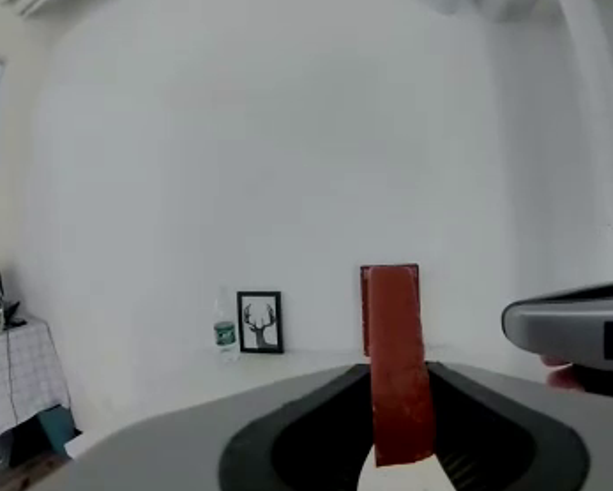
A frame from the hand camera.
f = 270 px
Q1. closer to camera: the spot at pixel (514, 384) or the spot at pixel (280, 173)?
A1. spot at pixel (514, 384)

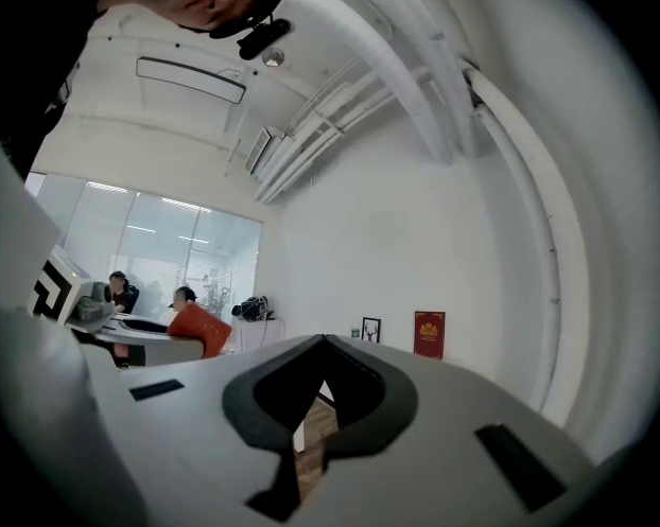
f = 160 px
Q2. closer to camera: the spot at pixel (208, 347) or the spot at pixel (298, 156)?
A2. spot at pixel (208, 347)

